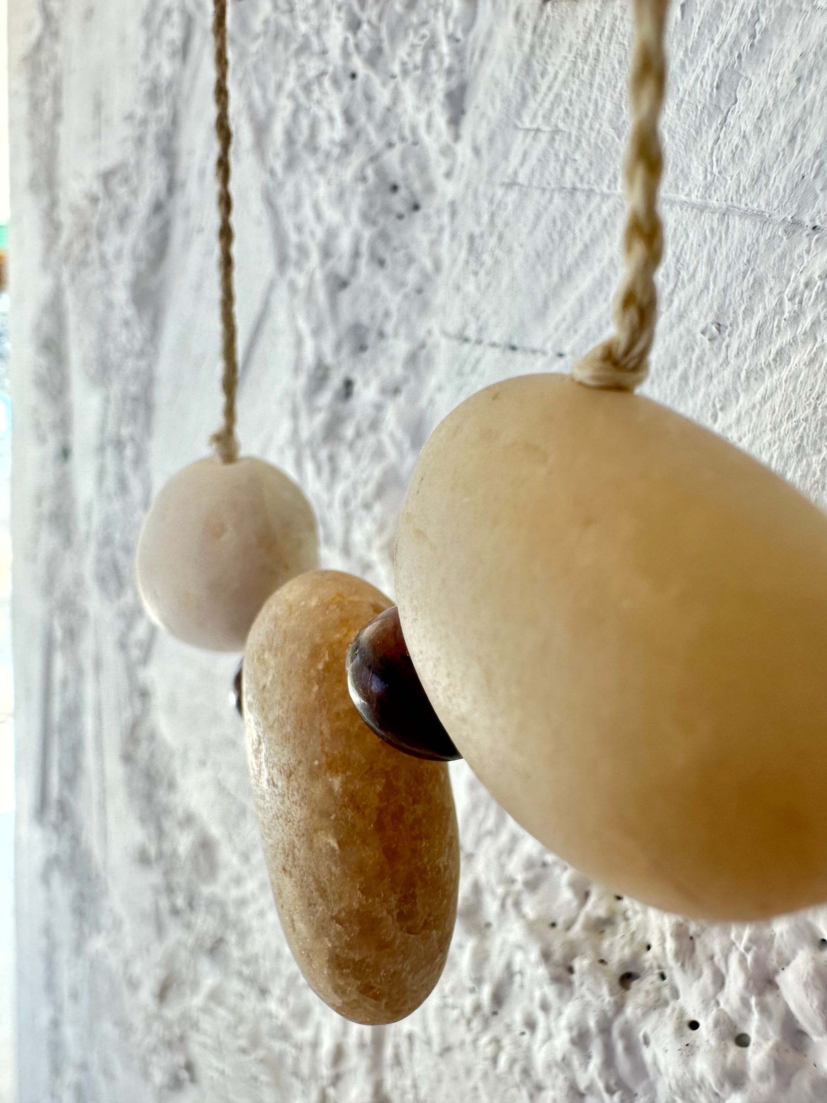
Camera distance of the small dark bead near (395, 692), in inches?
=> 4.2 in
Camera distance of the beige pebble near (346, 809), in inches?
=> 4.5 in
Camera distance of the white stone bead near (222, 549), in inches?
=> 5.5 in
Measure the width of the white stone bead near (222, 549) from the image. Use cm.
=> 2.1 cm
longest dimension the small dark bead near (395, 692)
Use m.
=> 0.012 m
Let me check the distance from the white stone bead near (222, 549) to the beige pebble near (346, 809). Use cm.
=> 3.6 cm
